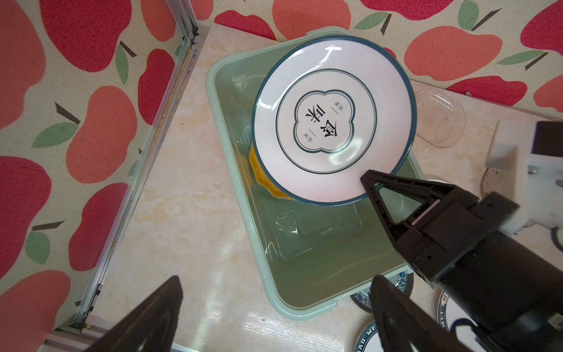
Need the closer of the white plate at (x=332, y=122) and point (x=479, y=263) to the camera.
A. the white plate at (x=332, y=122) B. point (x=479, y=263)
B. point (x=479, y=263)
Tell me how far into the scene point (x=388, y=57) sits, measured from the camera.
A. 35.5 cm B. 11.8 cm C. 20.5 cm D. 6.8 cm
C. 20.5 cm
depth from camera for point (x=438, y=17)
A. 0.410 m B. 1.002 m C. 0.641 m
A. 0.410 m
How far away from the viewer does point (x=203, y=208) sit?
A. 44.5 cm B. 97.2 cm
A. 44.5 cm
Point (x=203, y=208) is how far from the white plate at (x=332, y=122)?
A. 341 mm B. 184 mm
A. 341 mm
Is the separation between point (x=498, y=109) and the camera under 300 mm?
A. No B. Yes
A. No
